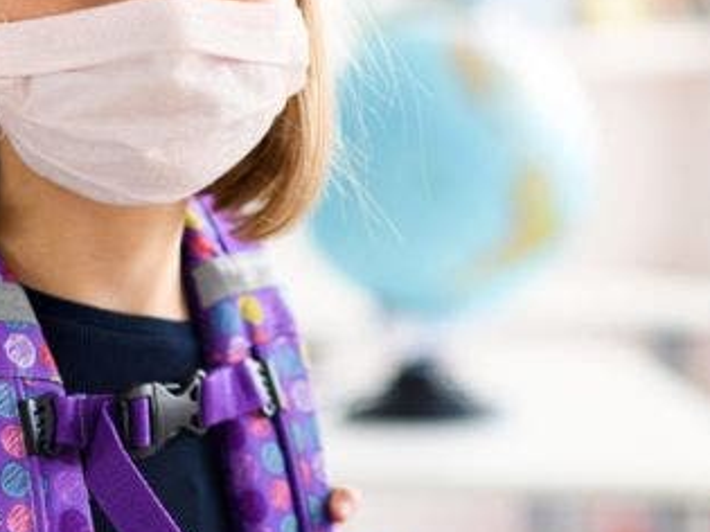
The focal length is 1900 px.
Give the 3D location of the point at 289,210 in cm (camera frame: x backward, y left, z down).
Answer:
(-113, 4, -3)

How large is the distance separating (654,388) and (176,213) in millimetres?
1545

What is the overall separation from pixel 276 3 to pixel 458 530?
3184 millimetres

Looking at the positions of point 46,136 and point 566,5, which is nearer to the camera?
point 46,136

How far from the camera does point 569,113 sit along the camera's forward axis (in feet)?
7.15

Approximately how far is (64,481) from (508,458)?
1246 mm

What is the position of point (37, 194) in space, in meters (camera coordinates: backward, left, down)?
(-1.00, 0.17, -0.04)

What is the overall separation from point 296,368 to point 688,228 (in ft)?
10.3

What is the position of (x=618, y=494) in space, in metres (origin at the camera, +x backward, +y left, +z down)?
(-2.05, -0.28, 0.24)

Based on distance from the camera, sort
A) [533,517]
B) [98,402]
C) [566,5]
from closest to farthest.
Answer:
[98,402] < [533,517] < [566,5]

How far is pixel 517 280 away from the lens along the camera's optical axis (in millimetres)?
2249

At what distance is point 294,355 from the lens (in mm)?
1082

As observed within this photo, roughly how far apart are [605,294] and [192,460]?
7.53ft

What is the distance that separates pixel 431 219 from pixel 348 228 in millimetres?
119

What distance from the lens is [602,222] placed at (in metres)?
4.06

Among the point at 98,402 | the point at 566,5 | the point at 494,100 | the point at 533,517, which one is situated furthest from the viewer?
the point at 566,5

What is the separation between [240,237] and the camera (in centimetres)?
114

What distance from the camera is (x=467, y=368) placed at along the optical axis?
102 inches

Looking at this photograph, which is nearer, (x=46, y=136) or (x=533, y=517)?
(x=46, y=136)

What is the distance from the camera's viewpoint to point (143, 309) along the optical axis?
102cm

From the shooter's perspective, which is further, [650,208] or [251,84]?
[650,208]

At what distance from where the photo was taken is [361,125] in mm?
1564

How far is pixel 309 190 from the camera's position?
1.12 metres
